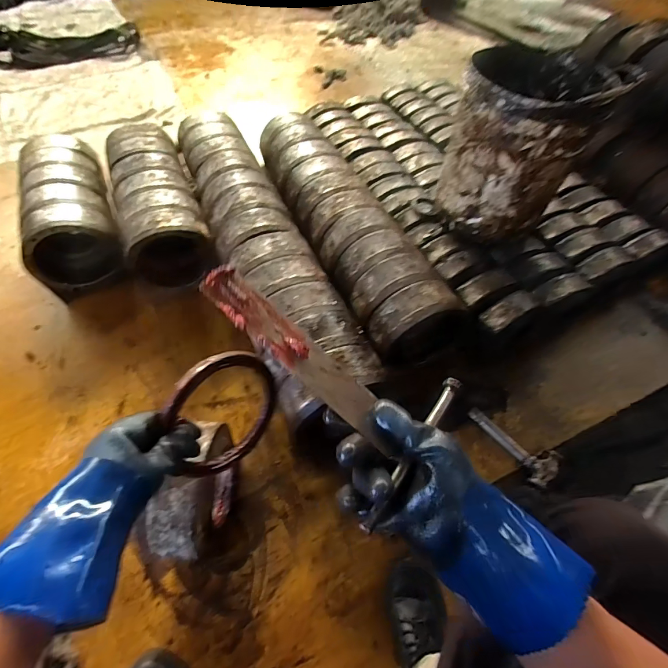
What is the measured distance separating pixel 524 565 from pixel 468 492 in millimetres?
58

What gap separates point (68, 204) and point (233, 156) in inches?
17.21

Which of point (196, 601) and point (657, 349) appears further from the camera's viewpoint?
point (657, 349)

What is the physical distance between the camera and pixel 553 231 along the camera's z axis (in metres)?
1.02

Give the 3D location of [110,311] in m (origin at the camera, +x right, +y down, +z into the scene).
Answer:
(-0.612, -0.061, 1.055)

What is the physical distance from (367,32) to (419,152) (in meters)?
1.47

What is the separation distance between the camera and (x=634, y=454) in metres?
0.90

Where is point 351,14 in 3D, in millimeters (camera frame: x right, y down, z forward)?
(103, -1863, 2241)

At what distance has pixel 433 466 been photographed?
0.965 ft

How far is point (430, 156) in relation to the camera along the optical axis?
1187 mm

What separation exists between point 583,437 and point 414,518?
0.88 m

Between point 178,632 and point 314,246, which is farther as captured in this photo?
point 314,246

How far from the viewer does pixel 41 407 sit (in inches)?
34.92

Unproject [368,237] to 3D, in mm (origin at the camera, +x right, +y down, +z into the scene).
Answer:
(82, -230, 914)

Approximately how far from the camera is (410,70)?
1.88 metres

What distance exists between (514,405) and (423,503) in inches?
28.37

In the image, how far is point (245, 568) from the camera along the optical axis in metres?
0.72

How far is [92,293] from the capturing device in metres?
1.07

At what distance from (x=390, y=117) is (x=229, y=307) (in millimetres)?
1286

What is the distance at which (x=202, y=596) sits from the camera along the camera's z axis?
0.70 metres

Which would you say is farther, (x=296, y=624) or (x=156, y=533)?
(x=296, y=624)

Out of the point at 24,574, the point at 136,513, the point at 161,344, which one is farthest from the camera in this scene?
the point at 161,344

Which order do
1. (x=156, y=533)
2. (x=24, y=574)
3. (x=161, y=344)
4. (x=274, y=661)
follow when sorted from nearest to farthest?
(x=24, y=574)
(x=156, y=533)
(x=274, y=661)
(x=161, y=344)
